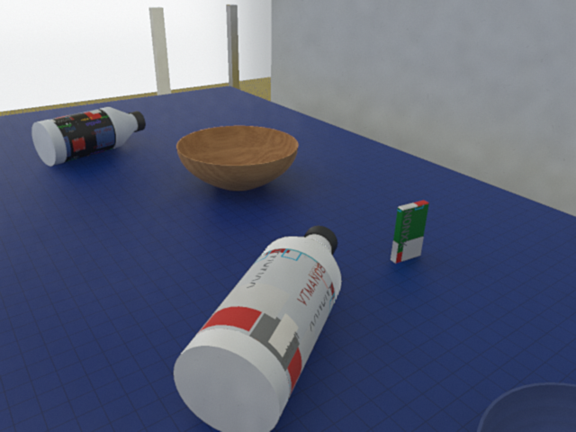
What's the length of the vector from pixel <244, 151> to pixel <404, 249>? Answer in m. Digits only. 0.29
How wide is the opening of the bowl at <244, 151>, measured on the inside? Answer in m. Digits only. 0.15
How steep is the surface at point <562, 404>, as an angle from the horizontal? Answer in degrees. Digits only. 64
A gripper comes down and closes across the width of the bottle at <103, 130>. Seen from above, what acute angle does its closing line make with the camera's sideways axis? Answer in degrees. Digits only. 39
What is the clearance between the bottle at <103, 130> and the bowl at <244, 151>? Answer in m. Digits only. 0.13
